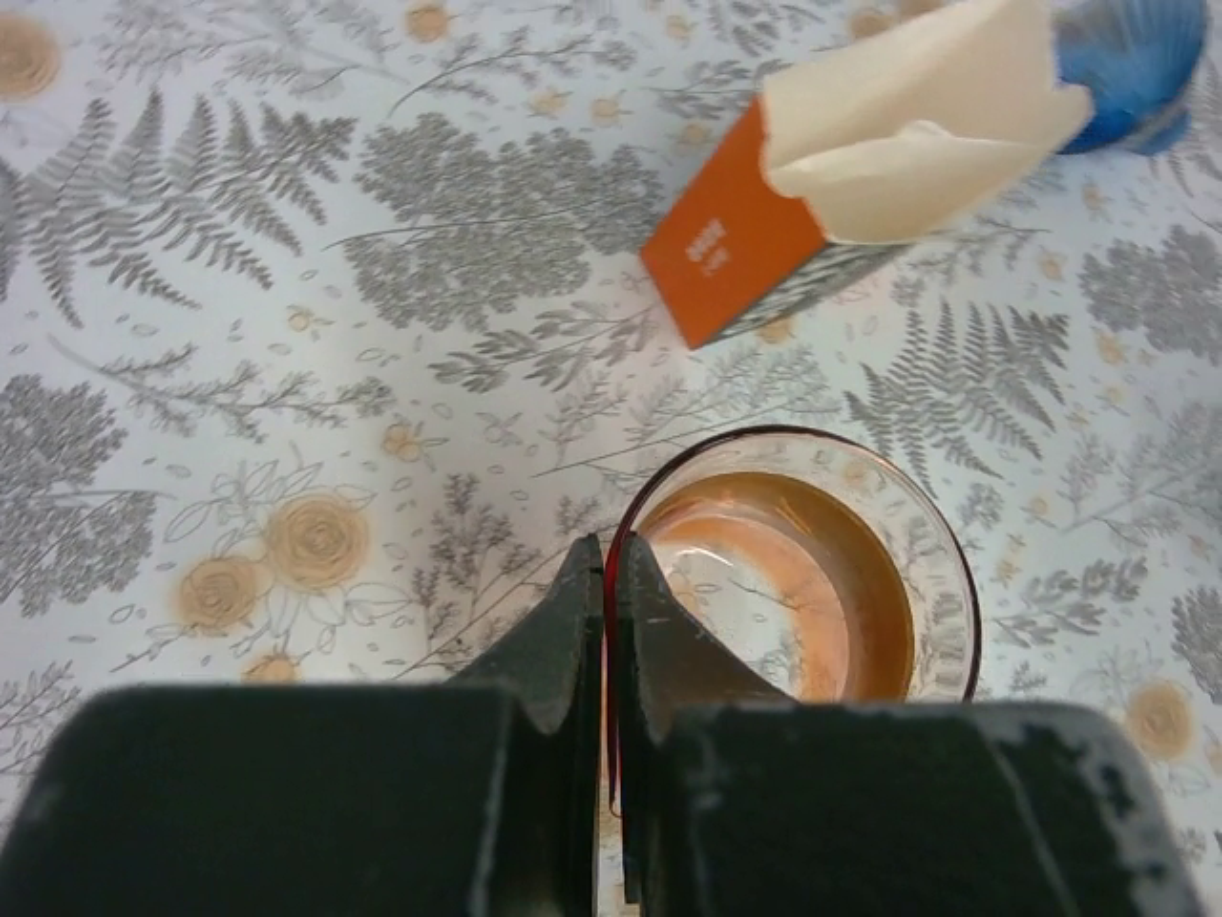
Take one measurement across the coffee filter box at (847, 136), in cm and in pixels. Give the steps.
Actual size ≈ 6.7 cm
Edge pixels: (809, 64), (905, 244)
Apparent size = sqrt((905 - 809)^2 + (244 - 64)^2) = 204 px
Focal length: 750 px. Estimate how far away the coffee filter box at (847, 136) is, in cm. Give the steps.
Depth = focal length * actual size / apparent size = 750 * 6.7 / 204 = 24.6 cm
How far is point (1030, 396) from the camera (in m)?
0.406
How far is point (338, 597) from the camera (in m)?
0.300
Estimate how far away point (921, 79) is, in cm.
26.6
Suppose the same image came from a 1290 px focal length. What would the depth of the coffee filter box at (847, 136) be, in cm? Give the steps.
Depth = focal length * actual size / apparent size = 1290 * 6.7 / 204 = 42.4 cm
